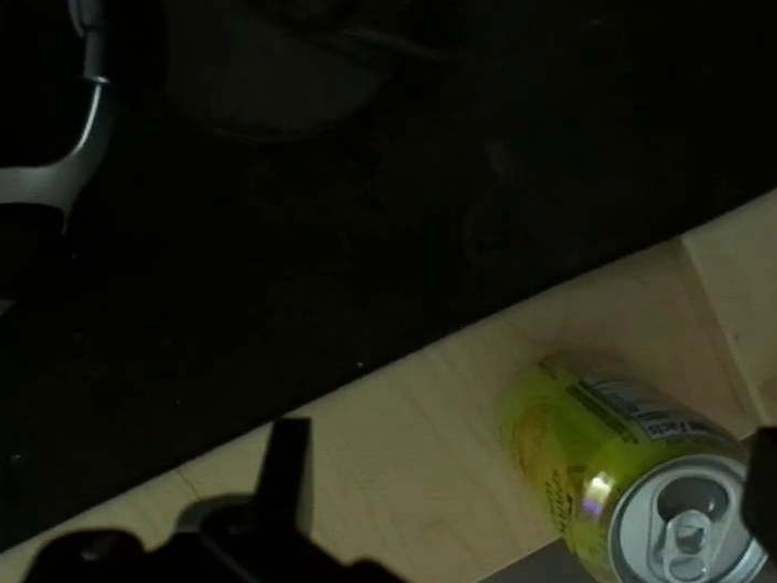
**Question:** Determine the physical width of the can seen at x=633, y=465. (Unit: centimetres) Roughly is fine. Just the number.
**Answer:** 6

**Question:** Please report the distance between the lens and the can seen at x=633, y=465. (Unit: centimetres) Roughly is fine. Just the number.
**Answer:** 24

